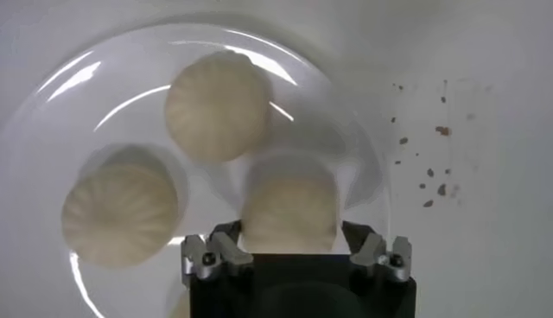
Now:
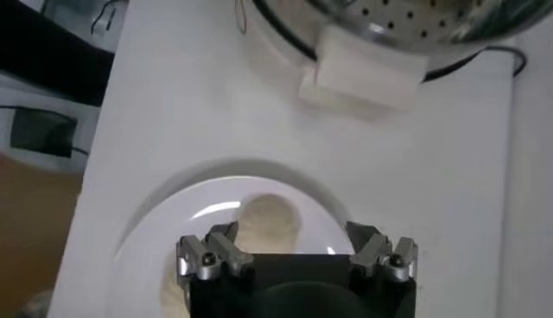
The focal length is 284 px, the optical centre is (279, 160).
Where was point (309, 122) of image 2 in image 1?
out of view
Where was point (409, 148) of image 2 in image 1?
out of view
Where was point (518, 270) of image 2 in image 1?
out of view
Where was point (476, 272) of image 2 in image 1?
[522, 144]
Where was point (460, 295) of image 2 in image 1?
[503, 177]
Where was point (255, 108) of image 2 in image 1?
out of view
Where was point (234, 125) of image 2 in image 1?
out of view
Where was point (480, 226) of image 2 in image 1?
[524, 79]
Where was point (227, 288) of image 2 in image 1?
on the gripper
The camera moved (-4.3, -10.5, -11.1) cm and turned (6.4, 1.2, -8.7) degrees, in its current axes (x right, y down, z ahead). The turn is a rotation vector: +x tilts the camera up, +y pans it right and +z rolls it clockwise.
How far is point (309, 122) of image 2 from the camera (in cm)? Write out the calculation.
Match in image 1: out of view, so can't triangulate
Depth ≈ 37.9 cm
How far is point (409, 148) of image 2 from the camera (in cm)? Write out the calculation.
Match in image 1: out of view, so can't triangulate
Depth ≈ 39.3 cm
